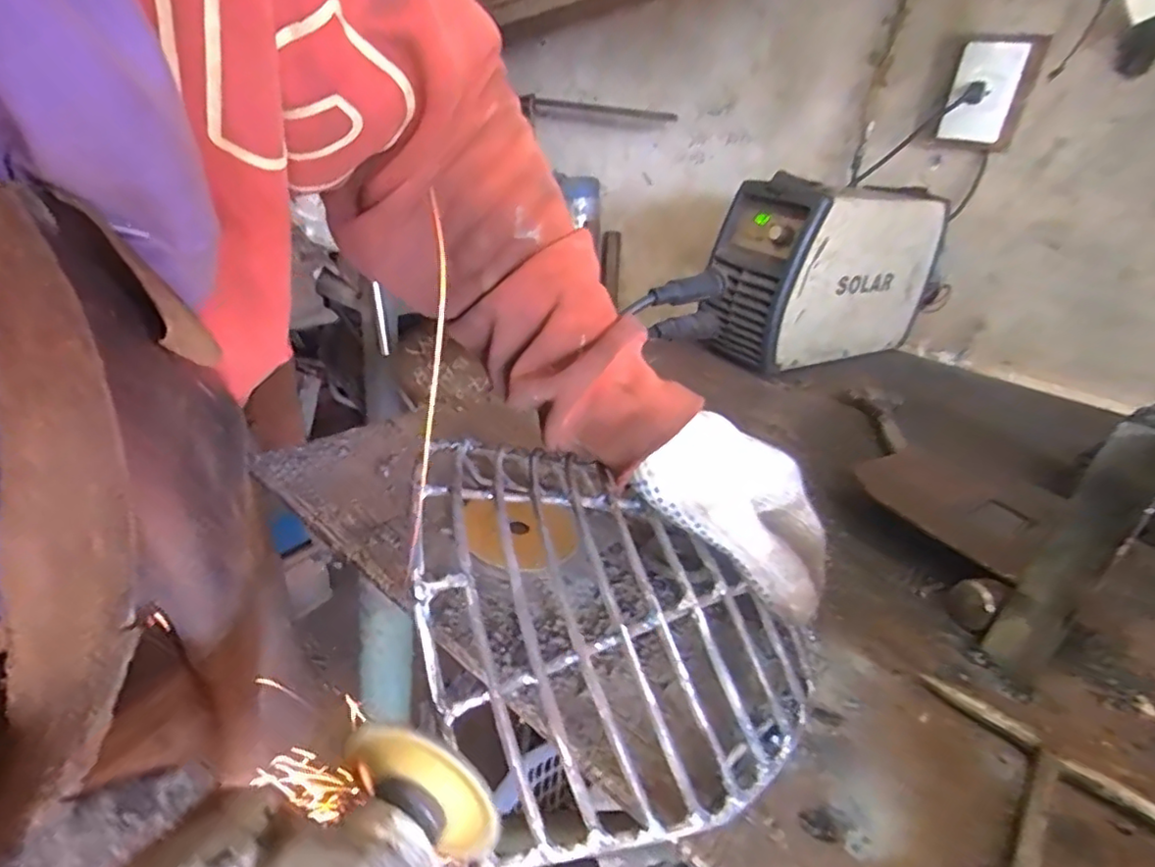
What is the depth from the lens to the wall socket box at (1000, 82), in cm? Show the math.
Opposite edges: (1010, 35), (965, 148)
True size across the view ≈ 15.8 cm
Size in pixels = √((1010 - 965)² + (148 - 35)²) = 122 px
Focal length ≈ 610 px
Depth = focal length · true size / size in pixels = 610 · 15.8 / 122 = 79.0 cm
